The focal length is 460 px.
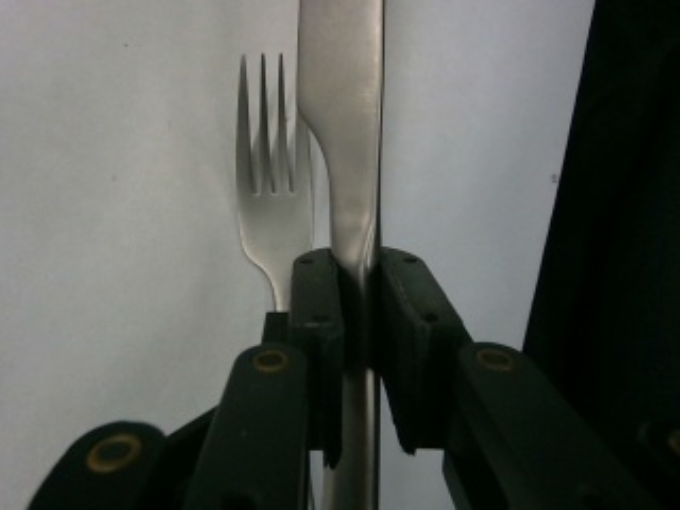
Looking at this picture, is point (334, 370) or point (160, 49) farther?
point (160, 49)

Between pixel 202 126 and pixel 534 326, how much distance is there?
0.132 metres

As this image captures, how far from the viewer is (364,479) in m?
0.094

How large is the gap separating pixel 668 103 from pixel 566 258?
104mm

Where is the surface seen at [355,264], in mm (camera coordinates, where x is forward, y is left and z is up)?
(95, -3, -2)

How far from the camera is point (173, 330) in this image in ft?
0.450

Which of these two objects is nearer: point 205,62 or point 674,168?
point 205,62

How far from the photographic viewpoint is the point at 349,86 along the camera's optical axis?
0.293 feet

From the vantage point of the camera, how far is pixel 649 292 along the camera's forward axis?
0.613ft

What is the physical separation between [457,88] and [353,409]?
125 millimetres

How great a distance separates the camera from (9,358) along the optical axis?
0.127 meters

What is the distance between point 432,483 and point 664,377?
101mm

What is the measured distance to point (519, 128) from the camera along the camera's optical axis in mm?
170

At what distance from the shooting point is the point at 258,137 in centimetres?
15.1

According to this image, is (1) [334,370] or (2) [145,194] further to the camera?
(2) [145,194]

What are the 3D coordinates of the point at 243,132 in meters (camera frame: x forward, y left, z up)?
(0.150, 0.032, 0.040)

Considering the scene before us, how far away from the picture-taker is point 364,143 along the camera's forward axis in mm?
91

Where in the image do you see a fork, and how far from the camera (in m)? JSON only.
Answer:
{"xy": [266, 192], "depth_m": 0.149}
